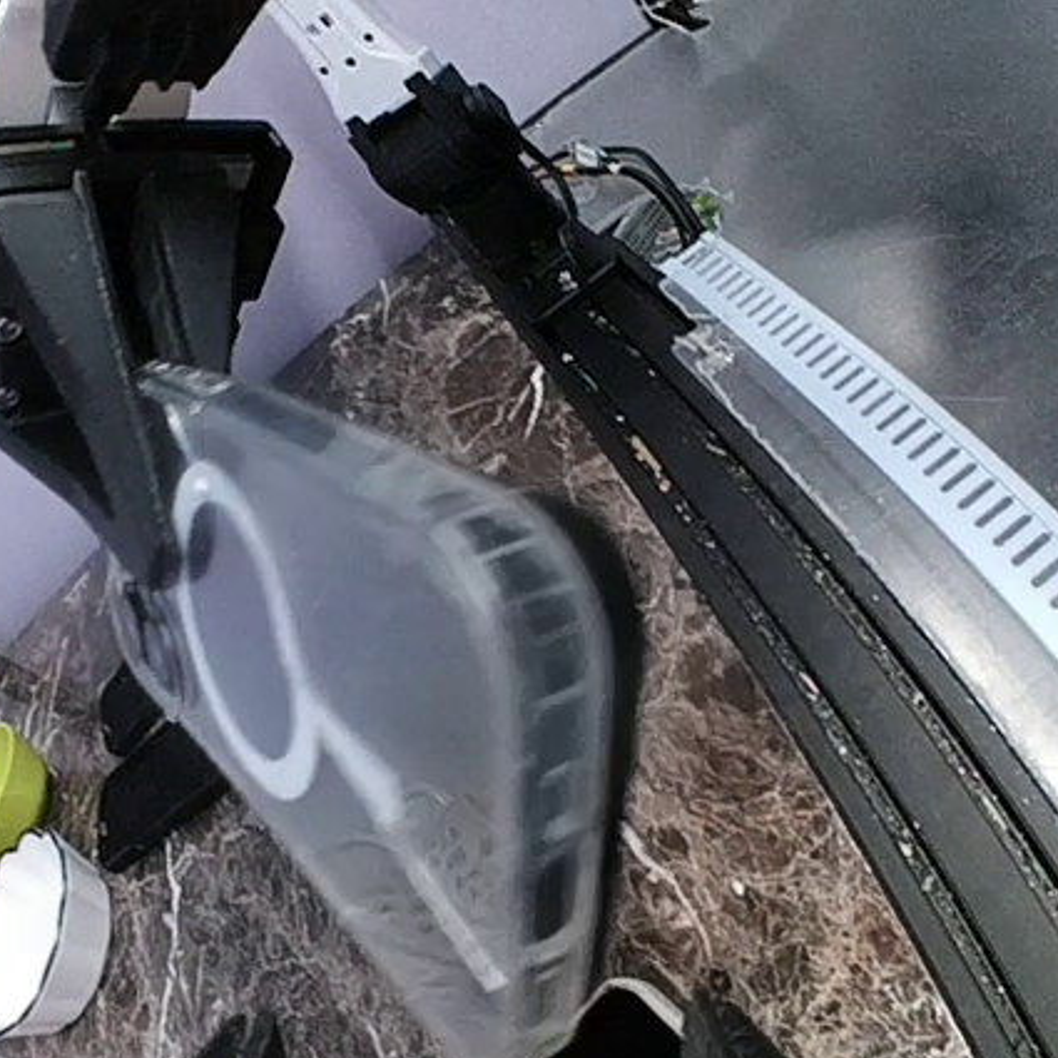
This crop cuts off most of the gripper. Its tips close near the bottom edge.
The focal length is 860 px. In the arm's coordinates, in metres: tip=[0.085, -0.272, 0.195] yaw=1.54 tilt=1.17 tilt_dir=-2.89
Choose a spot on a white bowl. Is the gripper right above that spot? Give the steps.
White bowl: at (33, 1004)
Where the gripper would land: (485, 1050)
Gap right in the image ≈ -0.414 m
Gap up in the image ≈ 0.058 m
Image right, in the arm's axes = (cos(yaw), sin(yaw)) = (cos(1.54), sin(1.54)) = (0.031, 1.000)
Image up, in the arm's axes = (-sin(yaw), cos(yaw)) = (-1.000, 0.031)
Move = gap right · image right + gap up · image up = -0.414 · (0.031, 1.000) + 0.058 · (-1.000, 0.031) = (-0.071, -0.412) m
Goal = tip + move = (0.085, -0.272) + (-0.071, -0.412) = (0.014, -0.684) m
Distance to move = √((-0.071)² + (-0.412)²) = 0.418 m
Lined up (within 0.02 m)? 0.418 ≥ 0.02, so no
